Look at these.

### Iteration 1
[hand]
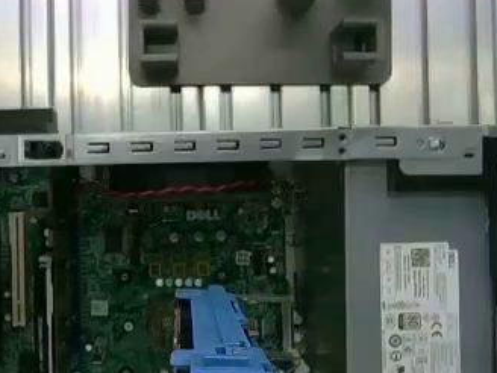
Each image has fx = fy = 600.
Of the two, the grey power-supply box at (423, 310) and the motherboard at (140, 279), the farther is the motherboard.
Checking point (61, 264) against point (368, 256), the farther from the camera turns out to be point (61, 264).

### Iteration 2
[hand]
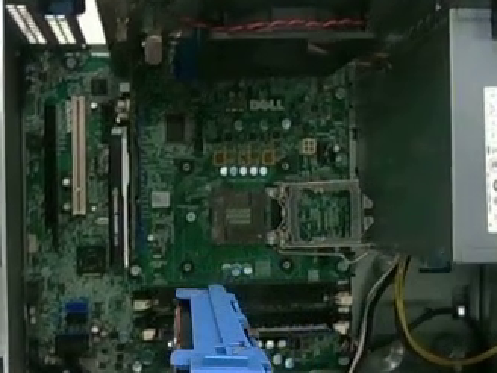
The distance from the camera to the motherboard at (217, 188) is 17.8 in.
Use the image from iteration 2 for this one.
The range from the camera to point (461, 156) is 13.1 in.
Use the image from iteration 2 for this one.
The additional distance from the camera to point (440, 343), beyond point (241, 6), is 6.6 in.

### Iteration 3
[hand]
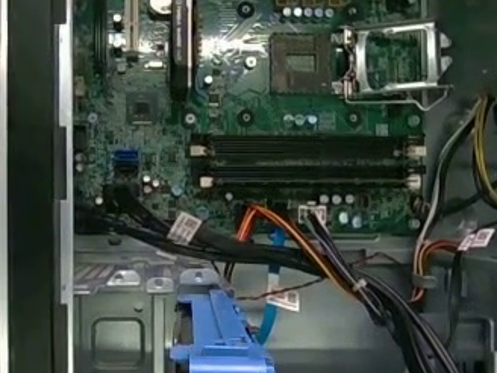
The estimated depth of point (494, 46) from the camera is 14.4 in.

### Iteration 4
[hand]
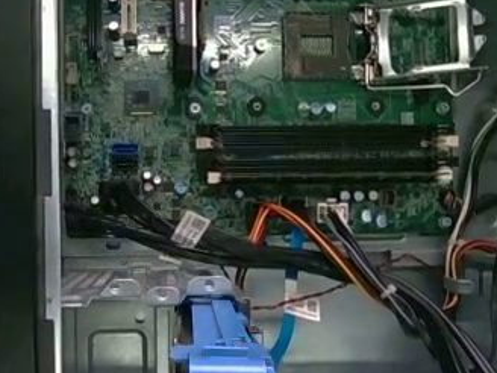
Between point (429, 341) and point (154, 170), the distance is 7.2 in.
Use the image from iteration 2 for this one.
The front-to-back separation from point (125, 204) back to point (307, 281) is 3.5 in.

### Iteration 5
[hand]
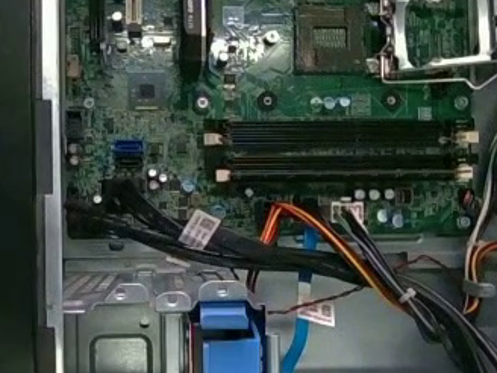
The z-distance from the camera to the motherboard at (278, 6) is 14.5 in.
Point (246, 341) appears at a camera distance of 8.5 in.

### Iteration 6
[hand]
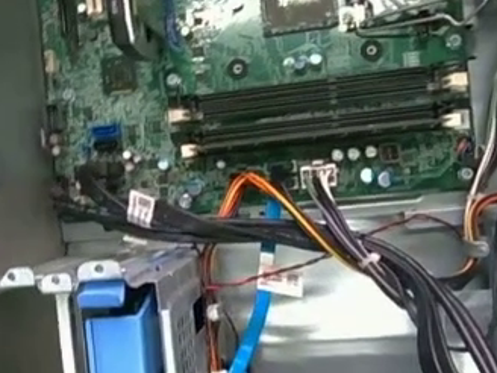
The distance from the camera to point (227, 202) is 12.5 in.
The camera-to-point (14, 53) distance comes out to 12.9 in.
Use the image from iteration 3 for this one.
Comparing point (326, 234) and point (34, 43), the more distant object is point (326, 234).
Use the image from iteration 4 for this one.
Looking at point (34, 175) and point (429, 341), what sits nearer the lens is point (34, 175).
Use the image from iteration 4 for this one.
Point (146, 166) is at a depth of 14.4 in.
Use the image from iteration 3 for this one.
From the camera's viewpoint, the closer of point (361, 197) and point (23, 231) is point (23, 231).
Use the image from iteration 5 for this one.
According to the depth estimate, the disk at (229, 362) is 8.4 in from the camera.
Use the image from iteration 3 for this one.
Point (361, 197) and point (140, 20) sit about 7.6 in from each other.
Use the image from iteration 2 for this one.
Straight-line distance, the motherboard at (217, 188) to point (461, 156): 7.1 in.
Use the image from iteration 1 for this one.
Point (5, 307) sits 17.3 in from the camera.
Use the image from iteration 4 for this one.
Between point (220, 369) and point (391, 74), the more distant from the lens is point (391, 74).
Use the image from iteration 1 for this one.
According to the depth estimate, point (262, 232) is 18.4 in from the camera.
